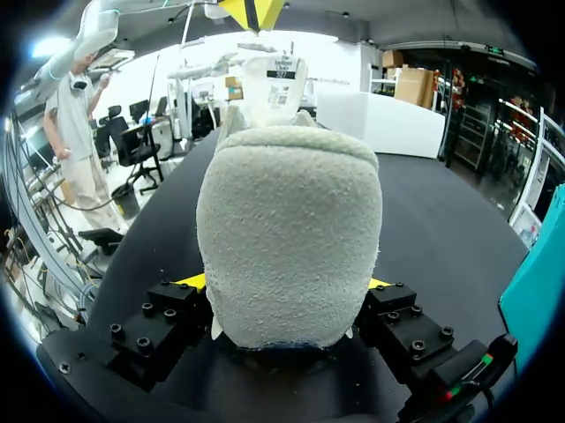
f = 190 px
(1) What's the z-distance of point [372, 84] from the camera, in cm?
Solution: 363.2 cm
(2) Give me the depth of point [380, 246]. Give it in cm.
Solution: 16.3 cm
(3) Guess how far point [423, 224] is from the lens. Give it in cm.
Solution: 18.9 cm
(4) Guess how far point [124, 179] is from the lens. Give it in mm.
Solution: 1873 mm
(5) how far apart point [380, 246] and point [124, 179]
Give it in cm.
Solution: 289.3 cm
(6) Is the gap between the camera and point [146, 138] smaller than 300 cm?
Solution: Yes
